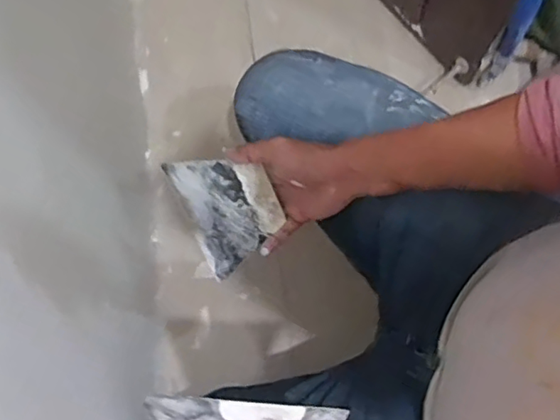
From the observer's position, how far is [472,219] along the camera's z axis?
0.558 m

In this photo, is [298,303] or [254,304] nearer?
[254,304]

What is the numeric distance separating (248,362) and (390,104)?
0.470 meters

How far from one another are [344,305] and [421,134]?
511 millimetres

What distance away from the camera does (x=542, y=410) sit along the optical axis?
1.193ft

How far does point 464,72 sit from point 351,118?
36.8cm

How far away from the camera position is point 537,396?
1.211 ft

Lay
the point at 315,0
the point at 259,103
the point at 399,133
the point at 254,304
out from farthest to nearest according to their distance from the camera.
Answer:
the point at 315,0 > the point at 254,304 > the point at 259,103 > the point at 399,133

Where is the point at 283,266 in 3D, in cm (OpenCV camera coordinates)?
(0.7, 9.5, 96.2)

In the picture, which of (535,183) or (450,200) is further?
(450,200)

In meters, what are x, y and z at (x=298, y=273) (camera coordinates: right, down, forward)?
(0.032, 0.109, 0.968)

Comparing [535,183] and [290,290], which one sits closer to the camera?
[535,183]

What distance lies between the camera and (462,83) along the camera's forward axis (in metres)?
0.915

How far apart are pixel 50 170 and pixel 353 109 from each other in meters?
0.387

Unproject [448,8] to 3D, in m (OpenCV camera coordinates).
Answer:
(0.245, -0.292, 0.820)

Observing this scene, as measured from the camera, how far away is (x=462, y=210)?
0.560m

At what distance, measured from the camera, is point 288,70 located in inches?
25.42

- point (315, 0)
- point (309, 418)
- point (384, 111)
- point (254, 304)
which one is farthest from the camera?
point (315, 0)

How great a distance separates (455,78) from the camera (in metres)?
0.912

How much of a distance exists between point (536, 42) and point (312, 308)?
57.1 centimetres

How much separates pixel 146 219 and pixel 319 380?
1.260 ft

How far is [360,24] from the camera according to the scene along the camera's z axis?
37.64 inches

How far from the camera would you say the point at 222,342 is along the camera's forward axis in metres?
0.854
